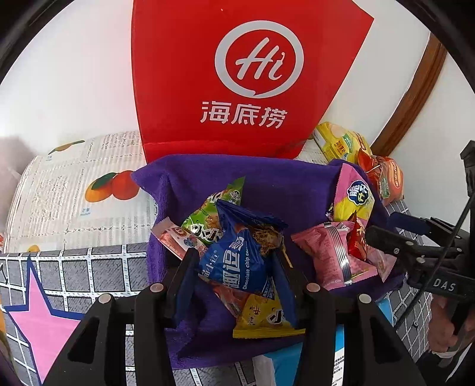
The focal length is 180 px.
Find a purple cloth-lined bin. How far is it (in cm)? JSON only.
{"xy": [294, 191], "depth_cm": 24.5}
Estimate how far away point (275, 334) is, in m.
0.124
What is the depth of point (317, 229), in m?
0.190
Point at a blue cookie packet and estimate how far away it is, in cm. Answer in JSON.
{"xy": [233, 262], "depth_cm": 10.2}
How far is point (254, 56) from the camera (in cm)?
11.8
